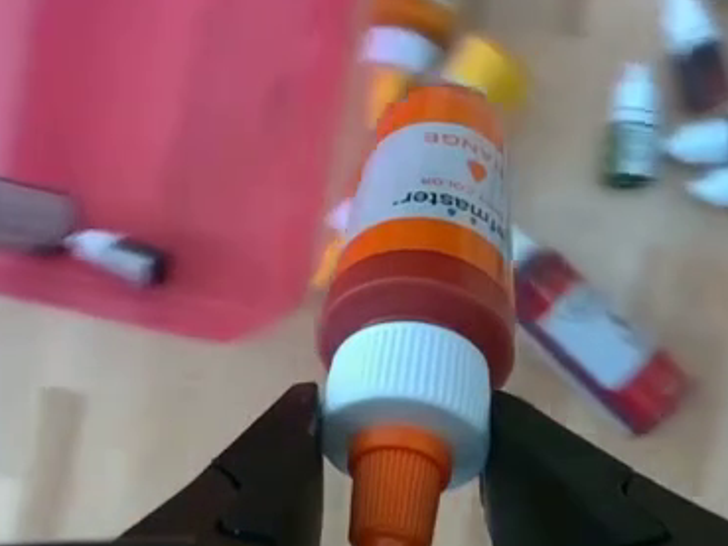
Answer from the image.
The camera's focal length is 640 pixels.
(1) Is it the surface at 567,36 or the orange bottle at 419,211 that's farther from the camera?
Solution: the surface at 567,36
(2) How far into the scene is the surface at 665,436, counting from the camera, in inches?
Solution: 10.4 in
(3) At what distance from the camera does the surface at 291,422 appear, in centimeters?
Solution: 8.7 cm
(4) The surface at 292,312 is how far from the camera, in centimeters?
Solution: 29.5 cm
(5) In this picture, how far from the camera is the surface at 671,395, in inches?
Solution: 9.3 in
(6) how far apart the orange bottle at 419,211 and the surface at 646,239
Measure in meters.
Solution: 0.189 m
